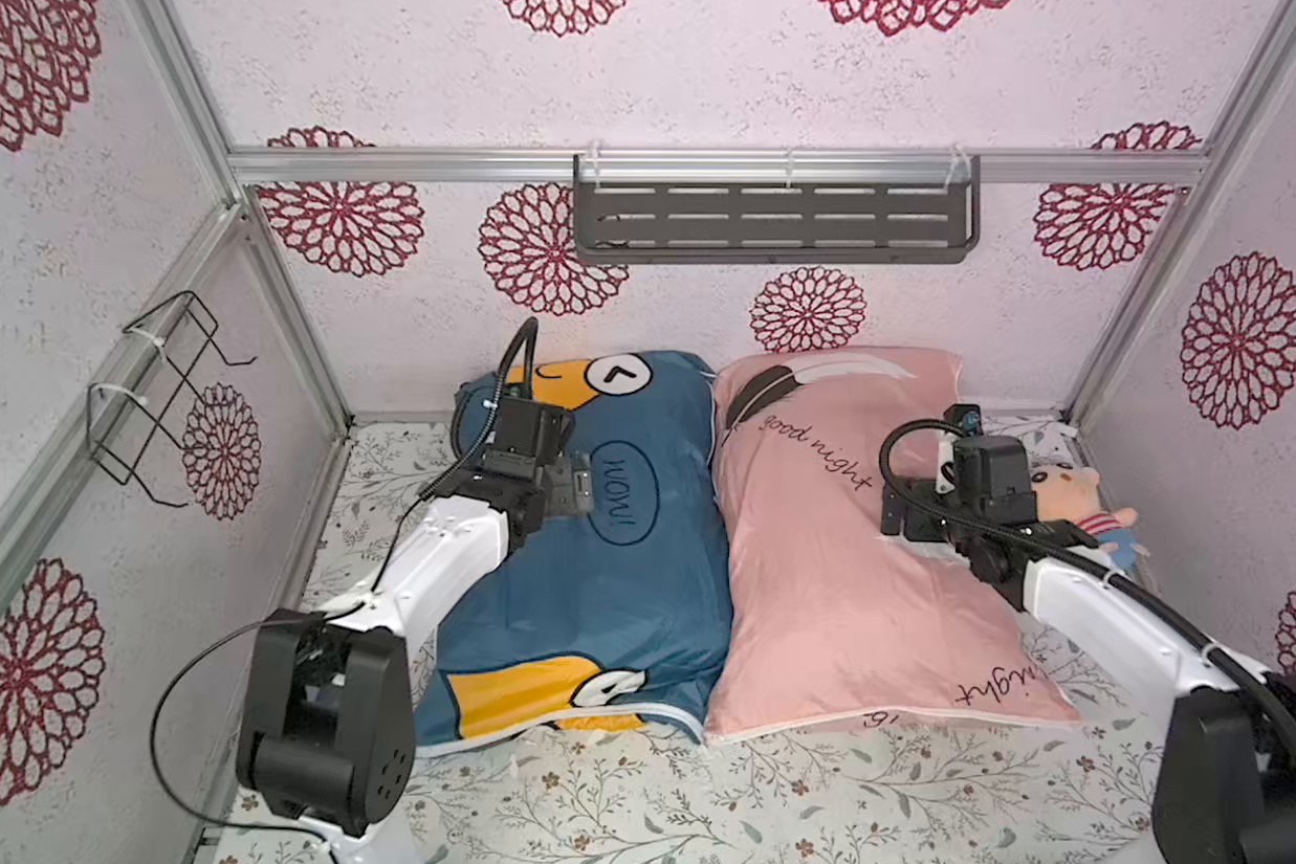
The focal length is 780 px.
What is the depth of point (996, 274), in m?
1.101
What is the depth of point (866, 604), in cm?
85.8
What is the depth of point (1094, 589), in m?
0.583
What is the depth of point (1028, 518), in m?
0.706
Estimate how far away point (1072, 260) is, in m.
1.078
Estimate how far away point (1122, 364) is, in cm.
116.9
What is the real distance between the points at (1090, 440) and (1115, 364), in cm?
14.9
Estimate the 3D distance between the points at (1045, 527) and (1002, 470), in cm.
6.1
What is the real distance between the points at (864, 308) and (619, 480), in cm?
44.5
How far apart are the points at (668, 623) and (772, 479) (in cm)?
22.5
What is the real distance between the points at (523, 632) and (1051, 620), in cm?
56.6
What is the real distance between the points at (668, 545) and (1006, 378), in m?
0.639
